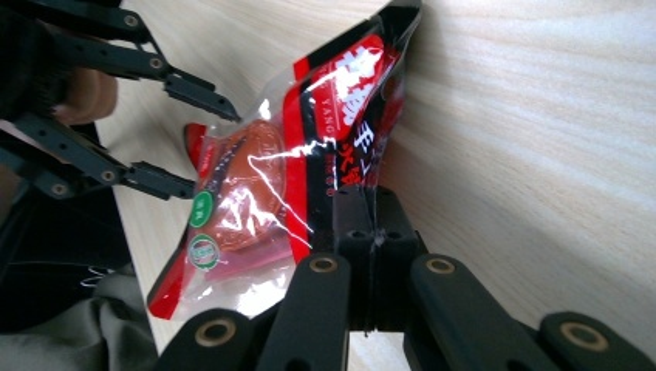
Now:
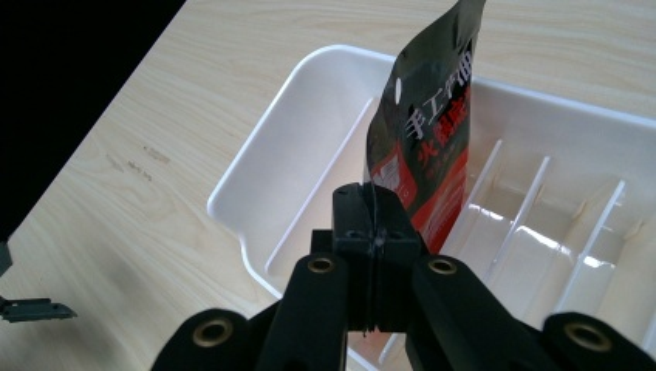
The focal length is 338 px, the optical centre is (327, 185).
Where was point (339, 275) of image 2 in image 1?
on the gripper
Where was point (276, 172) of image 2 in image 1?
out of view
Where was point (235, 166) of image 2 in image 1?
out of view
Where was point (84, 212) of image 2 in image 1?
out of view
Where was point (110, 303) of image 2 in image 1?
[159, 24]
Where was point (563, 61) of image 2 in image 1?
out of view
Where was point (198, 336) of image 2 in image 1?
on the gripper
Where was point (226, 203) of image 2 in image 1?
out of view
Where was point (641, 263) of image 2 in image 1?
out of view
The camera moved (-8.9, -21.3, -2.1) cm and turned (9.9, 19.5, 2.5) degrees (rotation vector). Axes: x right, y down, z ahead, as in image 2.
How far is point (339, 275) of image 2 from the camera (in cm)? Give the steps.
Same point in image 1: it moves with the camera, so can't triangulate
Depth by eye ≈ 6.7 cm
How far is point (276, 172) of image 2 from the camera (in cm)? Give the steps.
Same point in image 1: out of view, so can't triangulate
Depth by eye ≈ 20.9 cm
